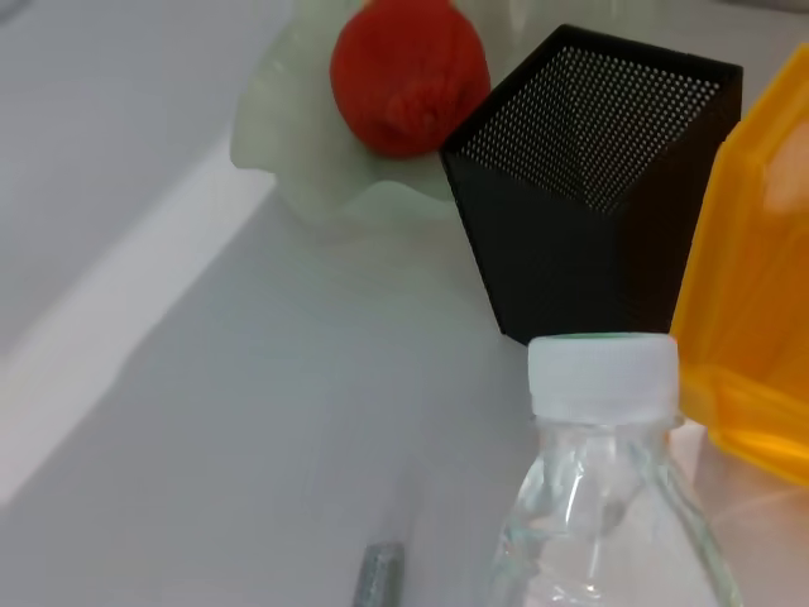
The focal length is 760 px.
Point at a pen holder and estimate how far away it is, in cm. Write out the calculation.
Position in the image: (594, 189)
Edges: (519, 343), (622, 38)
Apparent size = sqrt((622 - 519)**2 + (343 - 38)**2) = 322 px
Physical size ~ 12.8 cm
Depth = focal length * physical size / apparent size = 760 * 12.8 / 322 = 30.2 cm
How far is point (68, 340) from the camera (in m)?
0.415
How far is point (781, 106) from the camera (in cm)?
20.7
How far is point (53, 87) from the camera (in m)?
0.604
